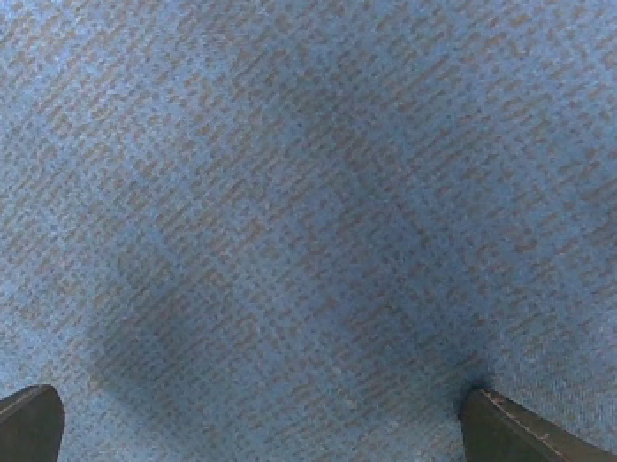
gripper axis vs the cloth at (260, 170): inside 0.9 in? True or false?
False.

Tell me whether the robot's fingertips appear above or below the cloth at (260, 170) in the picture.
Below.

